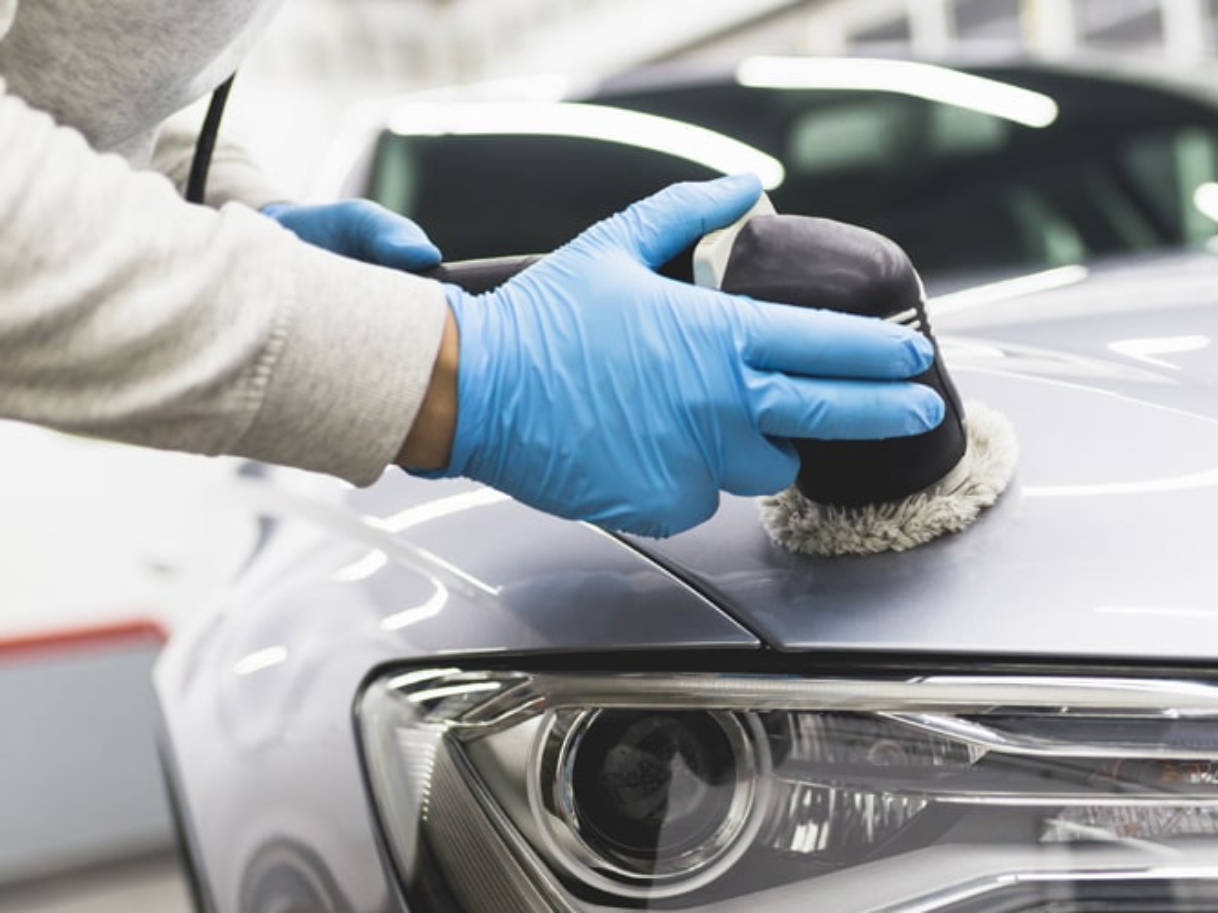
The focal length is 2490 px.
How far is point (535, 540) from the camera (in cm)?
100.3
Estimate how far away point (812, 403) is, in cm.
93.0
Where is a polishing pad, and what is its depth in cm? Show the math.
Position in the image: (905, 511)
Opposite edges: (781, 545), (1016, 458)
Span in pixels = sqrt((1016 - 781)^2 + (545 - 458)^2) = 251 px
Physical span ≈ 9.5 cm
Distance from the camera = focal length * physical span / span in pixels = 2490 * 9.5 / 251 = 94.2 cm
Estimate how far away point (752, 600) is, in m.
0.92
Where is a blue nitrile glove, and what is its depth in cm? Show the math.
Position in the image: (662, 376)
Opposite edges: (458, 383), (928, 361)
Span in pixels = sqrt((928 - 458)^2 + (383 - 361)^2) = 471 px
Physical span ≈ 18.1 cm
Distance from the camera = focal length * physical span / span in pixels = 2490 * 18.1 / 471 = 95.7 cm
